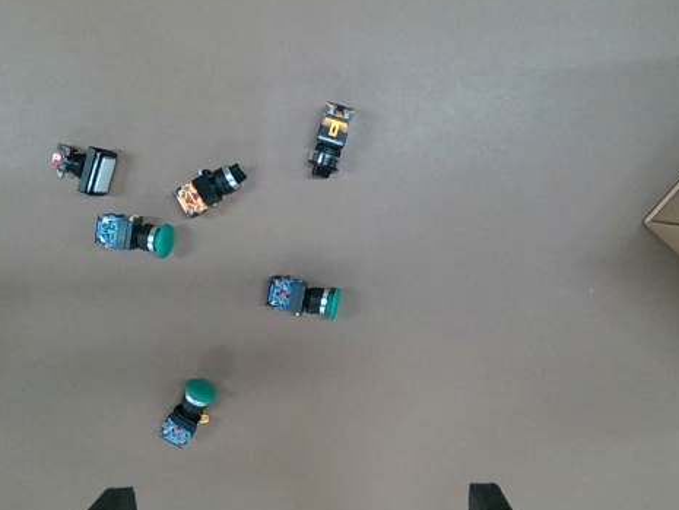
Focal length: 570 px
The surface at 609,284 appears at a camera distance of 25.2 inches.
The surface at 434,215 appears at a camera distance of 25.0 inches.
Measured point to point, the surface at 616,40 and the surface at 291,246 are 16.2 inches apart.
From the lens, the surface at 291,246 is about 25.3 inches away.
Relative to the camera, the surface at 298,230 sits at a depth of 25.2 inches.
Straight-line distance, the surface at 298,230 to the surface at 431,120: 7.4 inches.
